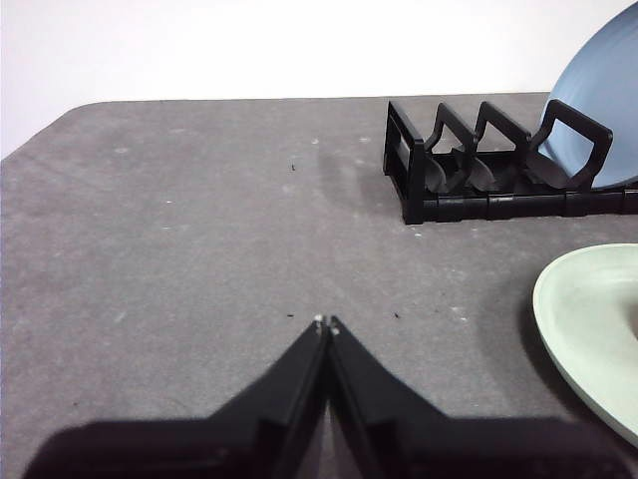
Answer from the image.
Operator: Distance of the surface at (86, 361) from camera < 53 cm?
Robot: yes
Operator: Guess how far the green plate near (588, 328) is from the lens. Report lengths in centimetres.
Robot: 29.3 cm or so.
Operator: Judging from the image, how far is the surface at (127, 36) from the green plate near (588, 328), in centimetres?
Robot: It's about 71.5 cm.
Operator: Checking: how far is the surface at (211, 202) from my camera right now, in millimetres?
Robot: The surface at (211, 202) sits about 446 mm away.
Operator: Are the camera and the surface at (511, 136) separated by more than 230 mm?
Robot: yes
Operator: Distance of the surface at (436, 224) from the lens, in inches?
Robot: About 16.3 in from the camera.
